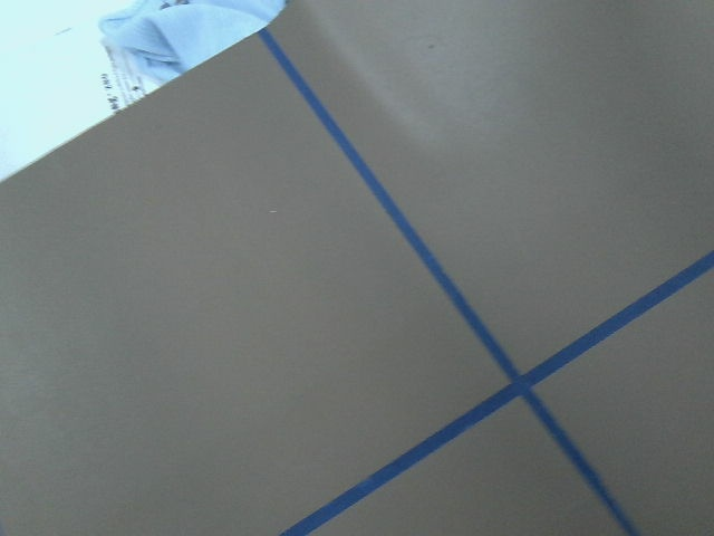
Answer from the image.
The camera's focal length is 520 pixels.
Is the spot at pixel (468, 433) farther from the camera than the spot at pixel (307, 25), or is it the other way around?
Of the spot at pixel (468, 433) and the spot at pixel (307, 25), the more distant from the viewpoint is the spot at pixel (307, 25).
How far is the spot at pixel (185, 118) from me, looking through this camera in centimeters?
The distance from the camera to the spot at pixel (185, 118) comes out to 48.4 cm.
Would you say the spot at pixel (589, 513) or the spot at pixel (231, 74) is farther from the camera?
In this photo, of the spot at pixel (589, 513) and the spot at pixel (231, 74), the more distant one is the spot at pixel (231, 74).
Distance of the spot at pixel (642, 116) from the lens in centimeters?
From the viewpoint of this photo, the spot at pixel (642, 116) is 42.8 cm away.
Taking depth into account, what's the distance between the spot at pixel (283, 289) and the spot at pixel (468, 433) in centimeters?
Between the spot at pixel (283, 289) and the spot at pixel (468, 433), the distance is 17.9 cm.
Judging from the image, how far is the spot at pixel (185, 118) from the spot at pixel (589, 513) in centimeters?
The vector from the spot at pixel (185, 118) to the spot at pixel (589, 513) has a length of 46.0 cm.
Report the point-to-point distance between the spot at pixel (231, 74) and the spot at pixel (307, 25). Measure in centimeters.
The straight-line distance between the spot at pixel (231, 74) and the spot at pixel (307, 25) is 8.7 cm.
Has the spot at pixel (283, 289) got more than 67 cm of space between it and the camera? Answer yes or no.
no
